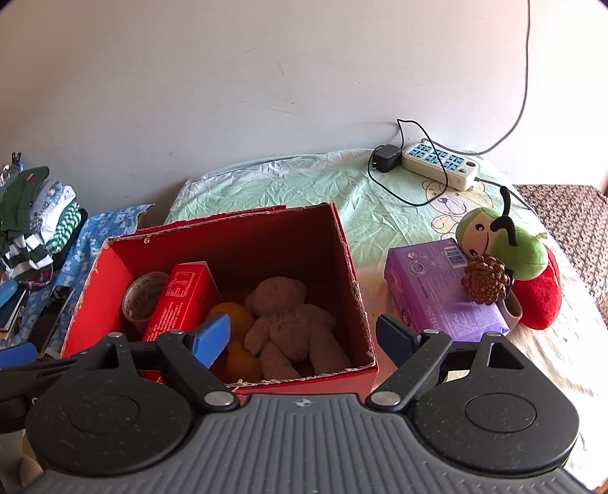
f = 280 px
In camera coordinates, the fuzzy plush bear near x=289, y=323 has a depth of 30.4 cm.
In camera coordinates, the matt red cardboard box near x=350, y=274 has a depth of 23.4 cm.
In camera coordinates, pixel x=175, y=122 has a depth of 56.6 cm.
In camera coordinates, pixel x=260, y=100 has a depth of 55.6 cm.
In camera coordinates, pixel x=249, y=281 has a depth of 37.9 cm.
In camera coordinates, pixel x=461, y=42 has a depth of 45.0 cm.
